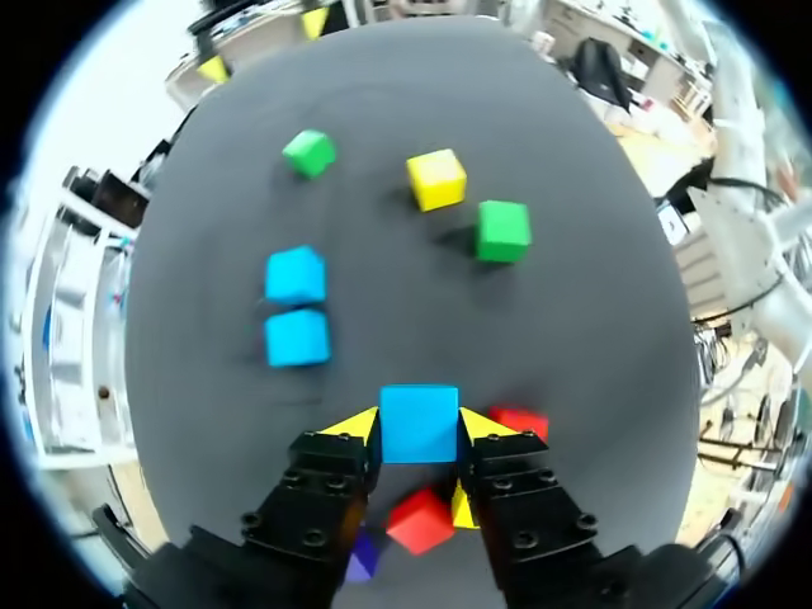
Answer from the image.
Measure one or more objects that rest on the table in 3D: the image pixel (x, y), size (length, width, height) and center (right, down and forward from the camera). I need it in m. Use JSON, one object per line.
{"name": "green cube", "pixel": [504, 235], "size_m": [0.034, 0.033, 0.030], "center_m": [0.063, -0.047, 0.167]}
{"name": "yellow cube", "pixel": [438, 179], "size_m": [0.036, 0.033, 0.031], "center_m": [0.021, -0.090, 0.181]}

